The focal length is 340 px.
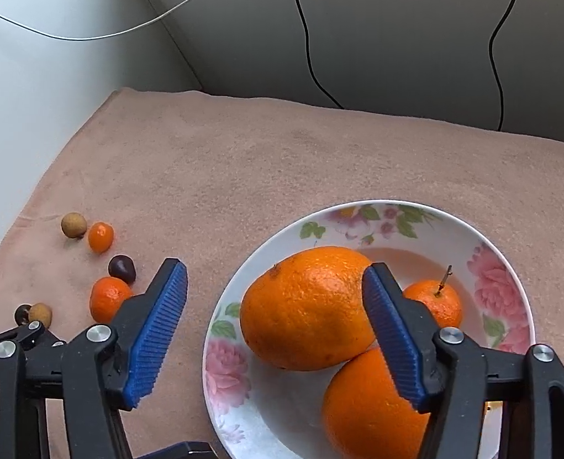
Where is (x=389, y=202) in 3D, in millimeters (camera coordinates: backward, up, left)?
(-192, 15, -63)

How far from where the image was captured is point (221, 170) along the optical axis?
29.0cm

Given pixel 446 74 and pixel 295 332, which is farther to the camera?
pixel 446 74

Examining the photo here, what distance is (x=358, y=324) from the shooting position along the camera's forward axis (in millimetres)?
138

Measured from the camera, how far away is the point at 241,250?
0.249 meters

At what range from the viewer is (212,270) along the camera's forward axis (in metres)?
0.248

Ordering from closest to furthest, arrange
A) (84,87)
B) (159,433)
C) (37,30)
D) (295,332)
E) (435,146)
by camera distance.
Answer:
(295,332), (159,433), (435,146), (37,30), (84,87)

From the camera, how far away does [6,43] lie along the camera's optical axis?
271 millimetres

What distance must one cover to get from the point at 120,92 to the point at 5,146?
7.52 inches

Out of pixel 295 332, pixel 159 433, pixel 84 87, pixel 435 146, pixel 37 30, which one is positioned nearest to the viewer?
pixel 295 332

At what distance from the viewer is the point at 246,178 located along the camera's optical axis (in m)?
0.278

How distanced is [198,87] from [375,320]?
59.5 centimetres

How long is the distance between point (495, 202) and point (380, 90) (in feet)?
0.838

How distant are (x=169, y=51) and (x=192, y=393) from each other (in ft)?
1.730

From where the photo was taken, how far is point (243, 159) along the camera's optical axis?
0.288 m

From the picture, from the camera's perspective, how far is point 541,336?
15.3 cm

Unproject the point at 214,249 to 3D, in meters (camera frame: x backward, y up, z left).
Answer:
(-0.258, -0.016, 0.052)

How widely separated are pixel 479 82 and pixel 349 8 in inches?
6.74

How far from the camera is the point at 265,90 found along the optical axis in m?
0.512

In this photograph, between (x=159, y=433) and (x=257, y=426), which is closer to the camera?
(x=257, y=426)

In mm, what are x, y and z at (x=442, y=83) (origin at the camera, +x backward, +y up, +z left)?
(-341, 165, -192)

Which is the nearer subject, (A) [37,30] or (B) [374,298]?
(B) [374,298]
